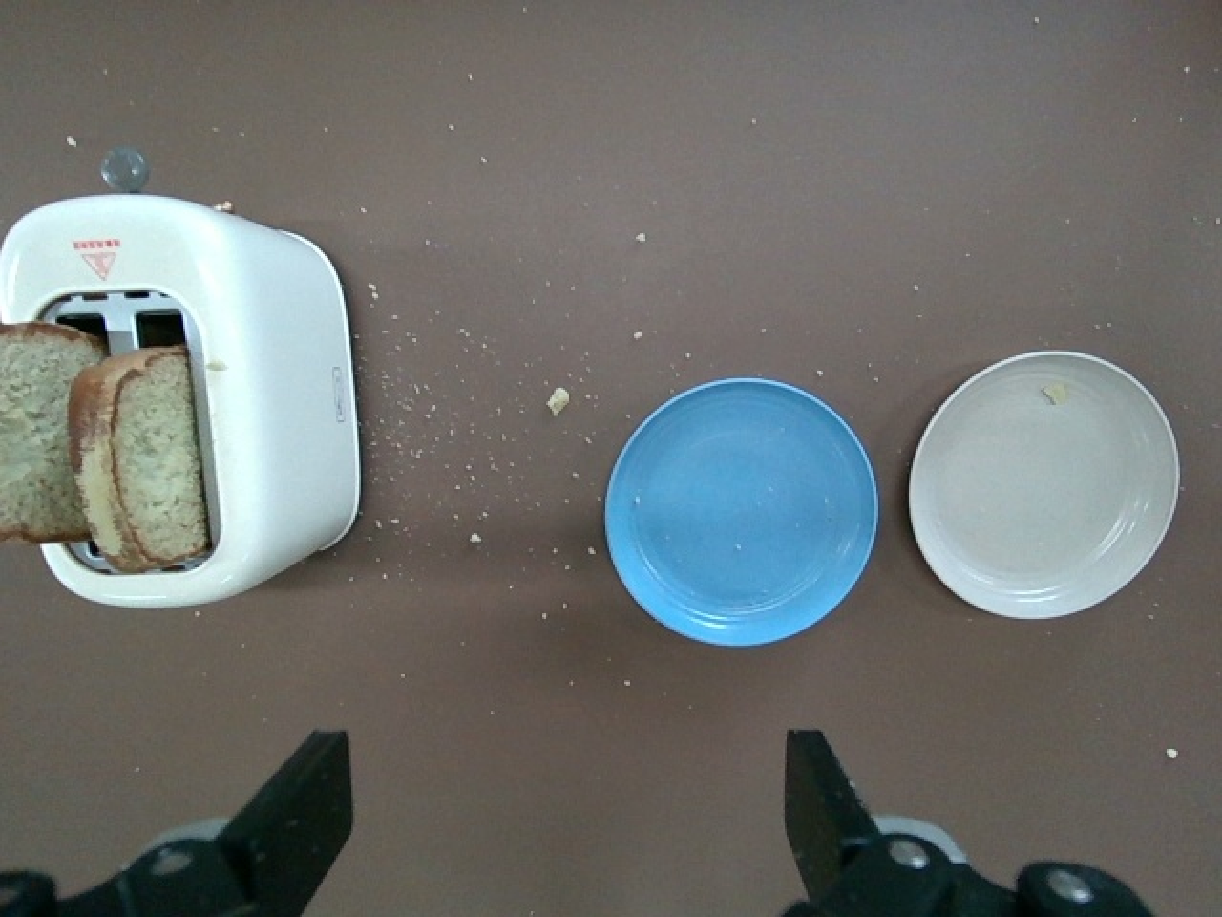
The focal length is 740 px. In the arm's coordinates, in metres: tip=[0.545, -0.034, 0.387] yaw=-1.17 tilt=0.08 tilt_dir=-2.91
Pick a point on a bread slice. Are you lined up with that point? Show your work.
Bread slice: pixel (44, 354)
Going straight down, the gripper lands at: (610, 462)
Gap right in the picture: about -0.270 m
Gap up in the picture: about 0.090 m
Picture right, in the arm's axes = (cos(yaw), sin(yaw)) = (cos(-1.17), sin(-1.17)) = (0.390, -0.921)
Picture up, in the arm's axes = (-sin(yaw), cos(yaw)) = (0.921, 0.390)
Move = gap right * picture right + gap up * picture up = -0.270 * (0.390, -0.921) + 0.090 * (0.921, 0.390) = (-0.022, 0.284) m
Target = tip + move = (0.545, -0.034) + (-0.022, 0.284) = (0.523, 0.250) m
Length of the move = sqrt((-0.022)^2 + 0.284^2) = 0.285 m
Lined up (within 0.02 m)? 0.285 >= 0.02, so no
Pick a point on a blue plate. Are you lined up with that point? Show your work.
Blue plate: pixel (739, 495)
Going straight down, the gripper lands at: (610, 462)
Gap right in the picture: about 0.096 m
Gap up in the picture: about -0.025 m
Picture right, in the arm's axes = (cos(yaw), sin(yaw)) = (cos(-1.17), sin(-1.17)) = (0.390, -0.921)
Picture up, in the arm's axes = (-sin(yaw), cos(yaw)) = (0.921, 0.390)
Move = gap right * picture right + gap up * picture up = 0.096 * (0.390, -0.921) + (-0.025) * (0.921, 0.390) = (0.014, -0.098) m
Target = tip + move = (0.545, -0.034) + (0.014, -0.098) = (0.559, -0.132) m
Length of the move = sqrt(0.014^2 + (-0.098)^2) = 0.099 m
Lined up (within 0.02 m)? 0.099 >= 0.02, so no
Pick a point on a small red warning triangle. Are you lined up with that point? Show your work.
Small red warning triangle: pixel (100, 258)
Going straight down, the gripper lands at: (610, 462)
Gap right in the picture: about -0.256 m
Gap up in the picture: about 0.138 m
Picture right, in the arm's axes = (cos(yaw), sin(yaw)) = (cos(-1.17), sin(-1.17)) = (0.390, -0.921)
Picture up, in the arm's axes = (-sin(yaw), cos(yaw)) = (0.921, 0.390)
Move = gap right * picture right + gap up * picture up = -0.256 * (0.390, -0.921) + 0.138 * (0.921, 0.390) = (0.027, 0.290) m
Target = tip + move = (0.545, -0.034) + (0.027, 0.290) = (0.572, 0.256) m
Length of the move = sqrt(0.027^2 + 0.290^2) = 0.291 m
Lined up (within 0.02 m)? 0.291 >= 0.02, so no
